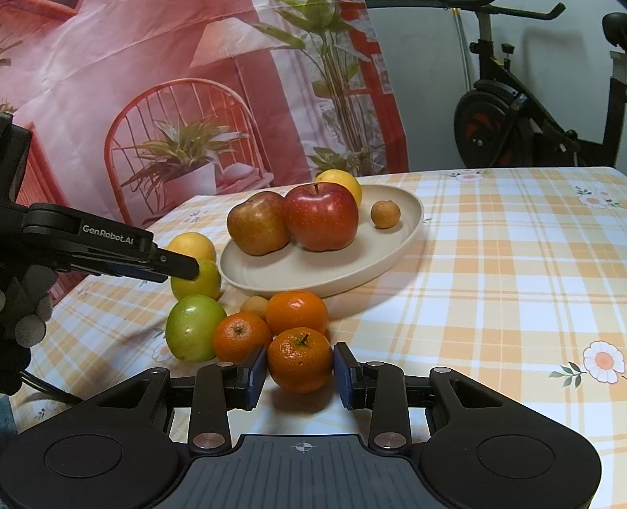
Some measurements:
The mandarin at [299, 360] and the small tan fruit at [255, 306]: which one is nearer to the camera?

mandarin

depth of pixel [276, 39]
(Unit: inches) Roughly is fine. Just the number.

28

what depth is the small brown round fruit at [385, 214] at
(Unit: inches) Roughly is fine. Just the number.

11

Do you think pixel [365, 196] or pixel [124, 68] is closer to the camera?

pixel [365, 196]

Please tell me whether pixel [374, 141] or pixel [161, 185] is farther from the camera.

pixel [374, 141]

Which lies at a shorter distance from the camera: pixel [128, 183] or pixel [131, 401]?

pixel [131, 401]

